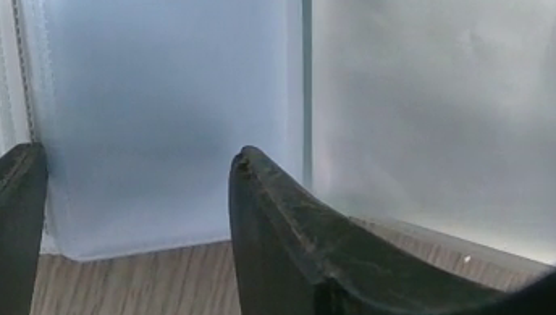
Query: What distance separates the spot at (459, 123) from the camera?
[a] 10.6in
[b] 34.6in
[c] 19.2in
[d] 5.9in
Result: d
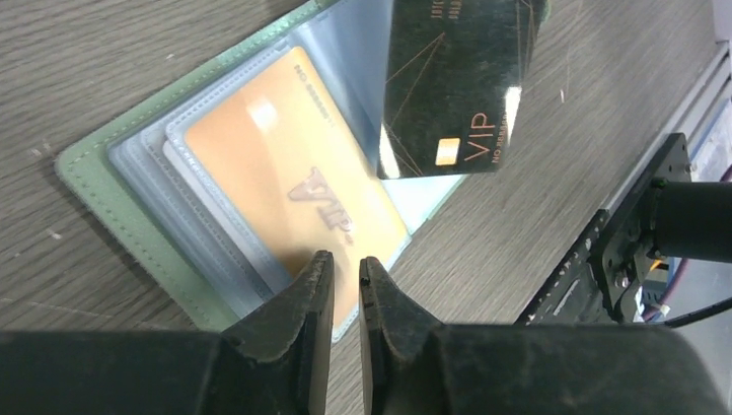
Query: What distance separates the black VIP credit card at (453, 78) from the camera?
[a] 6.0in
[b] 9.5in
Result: a
